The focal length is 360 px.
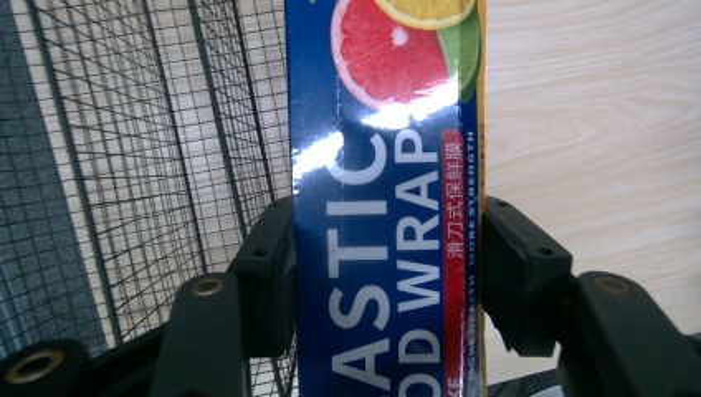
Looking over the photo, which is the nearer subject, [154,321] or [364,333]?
[364,333]

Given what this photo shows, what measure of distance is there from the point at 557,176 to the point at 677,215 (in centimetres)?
14.0

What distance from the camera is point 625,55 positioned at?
1.157ft

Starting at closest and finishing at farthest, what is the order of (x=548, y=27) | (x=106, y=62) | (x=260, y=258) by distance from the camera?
(x=260, y=258) → (x=106, y=62) → (x=548, y=27)

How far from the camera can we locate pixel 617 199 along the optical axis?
364mm

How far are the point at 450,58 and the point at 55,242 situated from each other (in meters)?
1.121

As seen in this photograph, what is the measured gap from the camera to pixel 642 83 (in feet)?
1.170

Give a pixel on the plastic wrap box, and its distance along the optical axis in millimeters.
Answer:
(384,205), 81 millimeters

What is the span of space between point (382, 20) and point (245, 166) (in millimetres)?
270

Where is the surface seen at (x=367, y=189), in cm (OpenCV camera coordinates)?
(0.4, -0.2, 8.1)

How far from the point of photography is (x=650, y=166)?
0.364 m

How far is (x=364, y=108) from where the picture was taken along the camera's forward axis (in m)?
0.080

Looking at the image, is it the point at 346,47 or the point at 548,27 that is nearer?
the point at 346,47

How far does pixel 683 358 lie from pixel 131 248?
372 mm

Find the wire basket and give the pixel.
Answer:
(124,166)

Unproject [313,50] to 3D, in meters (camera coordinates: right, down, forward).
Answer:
(-0.008, -0.033, 0.080)

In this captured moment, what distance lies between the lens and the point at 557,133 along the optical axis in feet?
1.160

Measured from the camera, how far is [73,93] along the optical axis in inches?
12.21

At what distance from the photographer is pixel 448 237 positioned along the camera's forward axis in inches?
3.16
